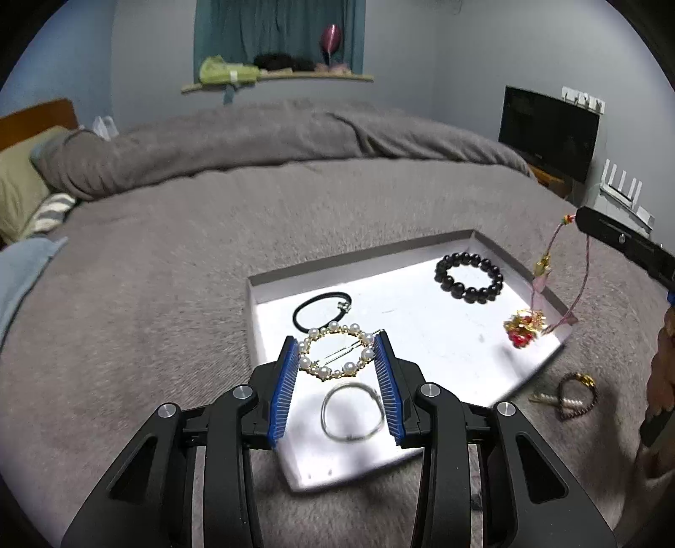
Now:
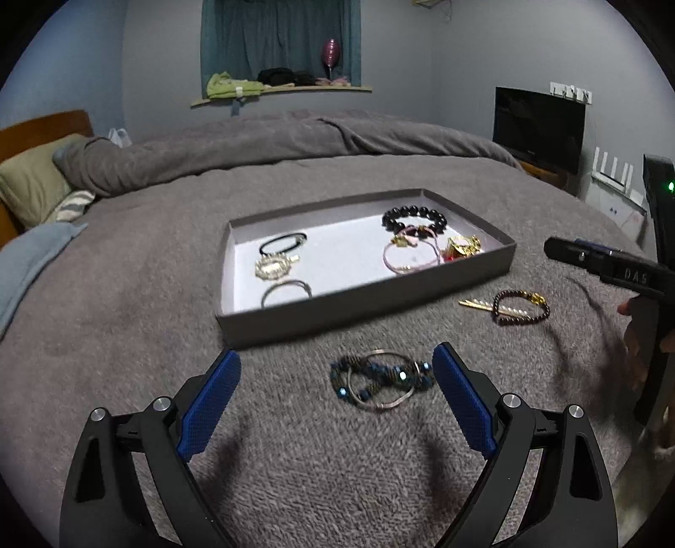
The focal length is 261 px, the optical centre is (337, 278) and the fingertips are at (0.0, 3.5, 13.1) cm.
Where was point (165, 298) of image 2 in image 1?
[176, 393]
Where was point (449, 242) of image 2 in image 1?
[515, 316]
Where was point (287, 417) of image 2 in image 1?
out of view
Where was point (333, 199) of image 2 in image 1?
[376, 247]
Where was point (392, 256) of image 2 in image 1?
[457, 335]
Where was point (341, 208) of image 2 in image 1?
[385, 257]
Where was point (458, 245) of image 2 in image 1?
[523, 320]
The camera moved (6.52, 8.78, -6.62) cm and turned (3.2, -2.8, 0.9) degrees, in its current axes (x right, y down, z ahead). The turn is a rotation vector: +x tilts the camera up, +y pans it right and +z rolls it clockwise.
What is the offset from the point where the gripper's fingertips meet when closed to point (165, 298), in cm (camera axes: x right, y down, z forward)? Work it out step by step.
In image 1: (176, 393)
Lens distortion: too large to triangulate
Estimated depth ≈ 23.5 cm
Right of the camera ≈ -18.5 cm
Down from the camera ≈ 2.1 cm
From the fingertips = (right, down, depth) - fingertips = (-18.5, 2.1, 23.5) - (0.0, 3.5, 13.1) = (-18.5, -1.4, 10.4) cm
Is that point where the fingertips would close? no
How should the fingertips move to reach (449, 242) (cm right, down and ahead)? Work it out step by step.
In image 1: (515, 316)
Lens distortion: too large to triangulate
Estimated depth ≈ 27.7 cm
Right of the camera ≈ 12.9 cm
Down from the camera ≈ -4.2 cm
From the fingertips = (right, down, depth) - fingertips = (12.9, -4.2, 27.7) - (0.0, 3.5, 13.1) = (12.9, -7.7, 14.6) cm
Is that point where the fingertips would close? no
